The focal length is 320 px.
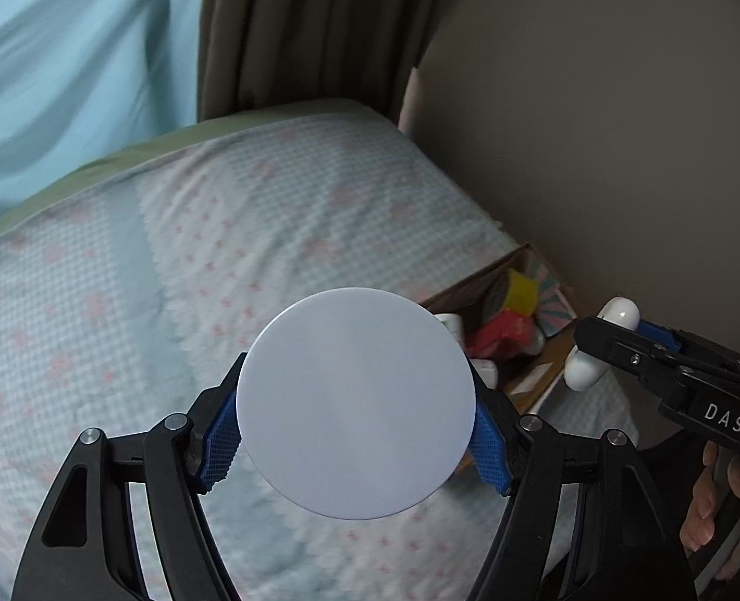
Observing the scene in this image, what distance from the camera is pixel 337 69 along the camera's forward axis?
0.69 m

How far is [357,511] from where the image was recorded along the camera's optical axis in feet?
0.23

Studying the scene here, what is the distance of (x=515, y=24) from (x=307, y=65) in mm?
511

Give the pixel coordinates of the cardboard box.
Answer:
[537,375]

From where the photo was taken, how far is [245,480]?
0.991ft

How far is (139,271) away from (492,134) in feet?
2.60

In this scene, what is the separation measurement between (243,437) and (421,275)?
0.44 m

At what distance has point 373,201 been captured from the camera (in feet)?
1.76

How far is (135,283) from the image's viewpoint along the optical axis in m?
0.37

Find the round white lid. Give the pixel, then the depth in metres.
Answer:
(355,406), 0.079 metres

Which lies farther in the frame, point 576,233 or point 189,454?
point 576,233

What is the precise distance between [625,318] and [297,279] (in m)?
0.39

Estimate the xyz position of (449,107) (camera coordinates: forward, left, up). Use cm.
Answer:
(72.2, -21.8, 50.6)

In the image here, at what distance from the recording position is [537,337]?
0.43 m

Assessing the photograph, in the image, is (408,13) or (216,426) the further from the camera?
(408,13)

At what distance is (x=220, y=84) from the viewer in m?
0.54

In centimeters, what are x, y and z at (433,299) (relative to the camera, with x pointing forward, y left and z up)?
(35.6, -7.2, 0.1)

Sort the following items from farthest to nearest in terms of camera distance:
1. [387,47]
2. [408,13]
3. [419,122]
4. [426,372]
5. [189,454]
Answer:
[419,122] > [387,47] > [408,13] > [426,372] > [189,454]

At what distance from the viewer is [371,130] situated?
64.4 cm
